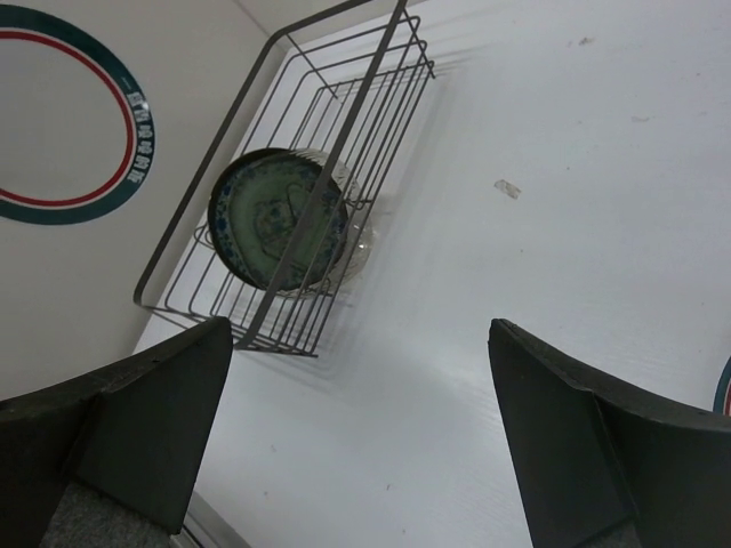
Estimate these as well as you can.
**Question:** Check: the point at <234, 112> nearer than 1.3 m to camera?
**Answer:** Yep.

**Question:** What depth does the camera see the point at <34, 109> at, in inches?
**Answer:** 23.6 in.

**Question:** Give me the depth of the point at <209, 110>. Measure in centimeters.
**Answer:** 77.0 cm.

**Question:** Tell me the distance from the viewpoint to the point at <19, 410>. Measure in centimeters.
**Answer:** 7.2 cm.

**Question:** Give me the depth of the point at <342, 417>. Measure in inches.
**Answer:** 16.1 in.

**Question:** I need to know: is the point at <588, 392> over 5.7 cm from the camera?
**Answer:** Yep.

